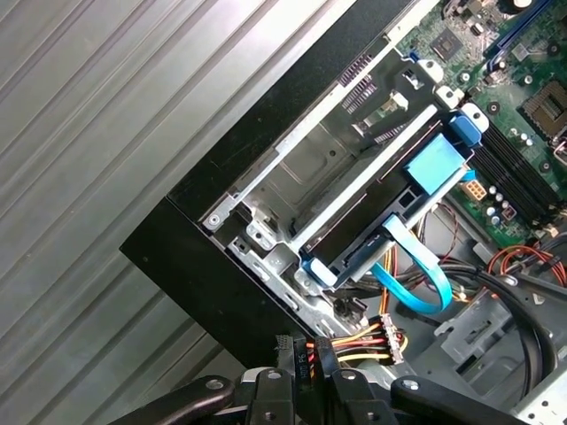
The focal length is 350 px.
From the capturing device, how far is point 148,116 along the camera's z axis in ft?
1.099

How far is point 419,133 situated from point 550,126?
0.223m

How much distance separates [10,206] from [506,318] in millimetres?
470

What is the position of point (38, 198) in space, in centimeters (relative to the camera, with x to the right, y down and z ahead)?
(-24.1, -1.8, 34.1)

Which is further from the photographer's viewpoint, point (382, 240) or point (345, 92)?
point (382, 240)

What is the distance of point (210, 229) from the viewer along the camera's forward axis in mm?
173

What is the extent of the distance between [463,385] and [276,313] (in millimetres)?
203

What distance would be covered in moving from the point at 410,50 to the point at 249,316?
0.279 meters

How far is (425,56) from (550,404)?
0.279 m

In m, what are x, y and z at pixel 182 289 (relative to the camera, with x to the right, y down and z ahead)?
(-0.049, 0.035, 0.170)

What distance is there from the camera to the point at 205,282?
170mm

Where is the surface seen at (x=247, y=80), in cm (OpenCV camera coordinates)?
(-3.4, -13.1, 33.3)

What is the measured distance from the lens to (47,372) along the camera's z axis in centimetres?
35.4

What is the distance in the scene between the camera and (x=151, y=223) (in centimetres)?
16.6

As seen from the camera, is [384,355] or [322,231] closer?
[384,355]

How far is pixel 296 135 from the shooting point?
171 mm

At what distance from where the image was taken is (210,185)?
0.166m

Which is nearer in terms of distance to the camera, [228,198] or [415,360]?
[228,198]

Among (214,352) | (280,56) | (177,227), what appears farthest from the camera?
(214,352)

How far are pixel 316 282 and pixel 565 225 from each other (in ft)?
0.958

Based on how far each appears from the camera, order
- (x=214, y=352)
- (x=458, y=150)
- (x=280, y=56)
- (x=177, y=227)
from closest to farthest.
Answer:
(x=177, y=227), (x=458, y=150), (x=280, y=56), (x=214, y=352)

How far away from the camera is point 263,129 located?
0.536 ft

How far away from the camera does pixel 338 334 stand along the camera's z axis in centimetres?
17.7
